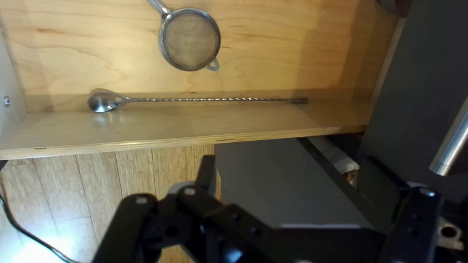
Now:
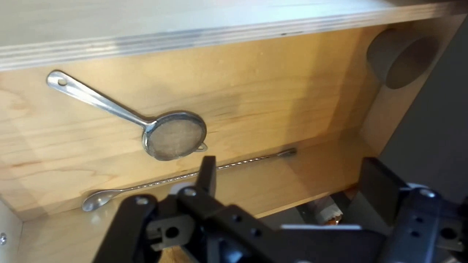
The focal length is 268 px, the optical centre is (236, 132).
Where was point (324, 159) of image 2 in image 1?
[337, 108]
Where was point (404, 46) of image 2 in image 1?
out of view
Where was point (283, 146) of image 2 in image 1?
[295, 91]
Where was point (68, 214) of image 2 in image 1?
[73, 113]
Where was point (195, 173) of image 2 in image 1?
[204, 99]
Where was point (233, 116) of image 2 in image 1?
[247, 32]
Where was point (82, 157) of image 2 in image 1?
[101, 40]
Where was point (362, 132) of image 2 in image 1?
[376, 94]
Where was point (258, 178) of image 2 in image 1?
[268, 112]
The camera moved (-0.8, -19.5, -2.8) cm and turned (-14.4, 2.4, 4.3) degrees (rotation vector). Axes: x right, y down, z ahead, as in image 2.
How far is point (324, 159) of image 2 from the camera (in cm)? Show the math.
Match in image 1: (337, 108)
Lens distortion: small
Corrected for the turn = (337, 108) rotated by (14.4, -2.4, -4.3) degrees = (325, 30)
Disparity in y = 30 − 159 = -129 px
Pixels from centre = 30 − 132 = -102 px
Depth = (focal length × move down − pixels from centre × move ahead) / disparity = (268 × (-19.5) − (-102) × (-2.8)) / (-129) = (-5226 − 285.6) / (-129) = -5511.6 / (-129) = 42.7 cm
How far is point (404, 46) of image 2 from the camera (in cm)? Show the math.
Match in image 1: out of view, so can't triangulate
Estimated depth ≈ 29.3 cm
